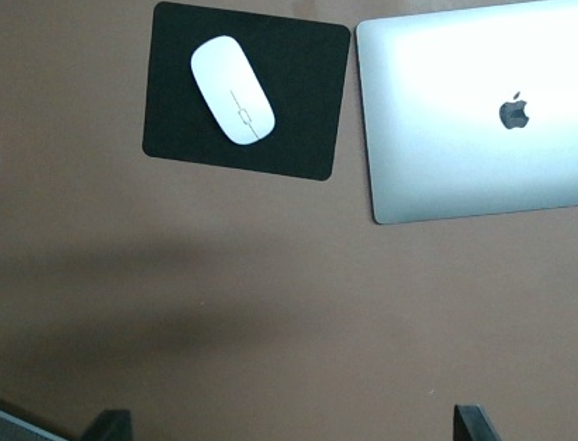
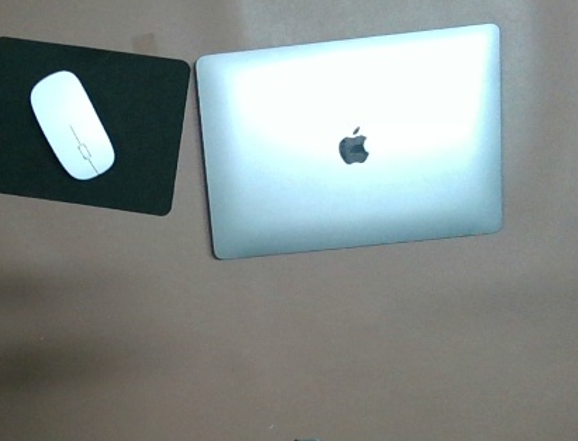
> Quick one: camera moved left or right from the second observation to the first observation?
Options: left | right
left
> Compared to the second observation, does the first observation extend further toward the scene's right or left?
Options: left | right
left
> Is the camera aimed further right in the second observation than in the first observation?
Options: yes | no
yes
